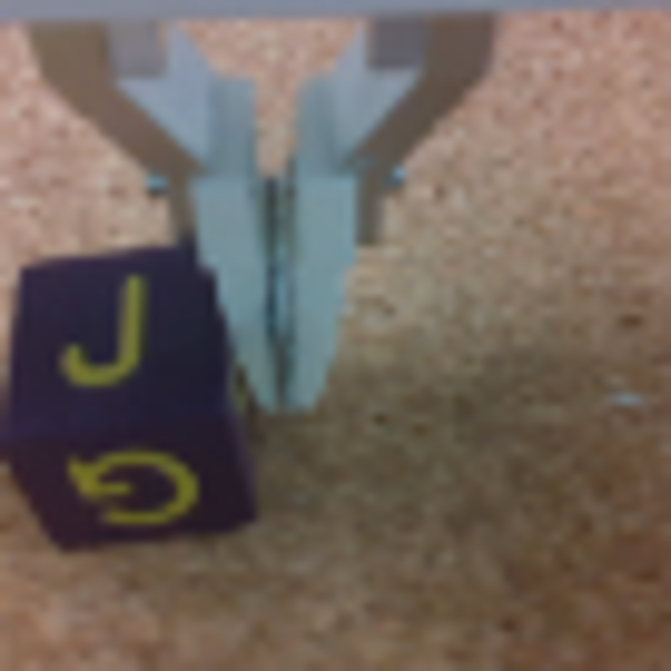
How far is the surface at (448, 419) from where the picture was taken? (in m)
Looks like 0.191 m.
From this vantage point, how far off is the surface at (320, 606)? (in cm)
Its depth is about 16.8 cm.
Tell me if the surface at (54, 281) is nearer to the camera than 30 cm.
Yes
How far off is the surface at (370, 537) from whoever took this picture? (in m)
Somewhere near 0.176 m.
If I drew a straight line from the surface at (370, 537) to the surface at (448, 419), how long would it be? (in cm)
That's roughly 2.9 cm.
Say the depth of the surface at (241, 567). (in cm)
Around 17.2 cm.
